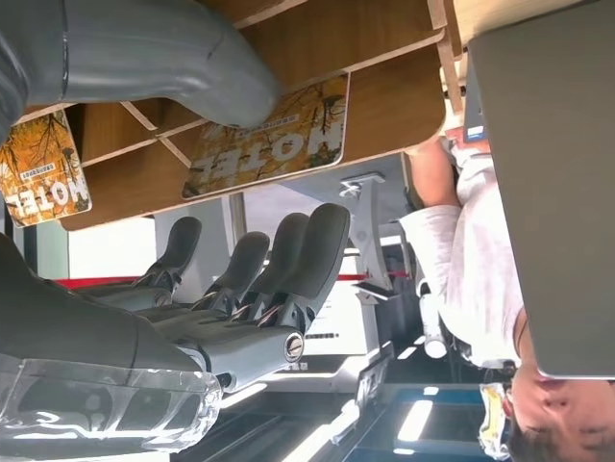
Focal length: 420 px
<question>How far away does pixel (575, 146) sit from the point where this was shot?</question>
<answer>25.8 cm.</answer>
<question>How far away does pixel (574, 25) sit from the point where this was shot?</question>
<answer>29.0 cm.</answer>
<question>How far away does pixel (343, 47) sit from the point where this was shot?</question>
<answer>13.0 cm.</answer>
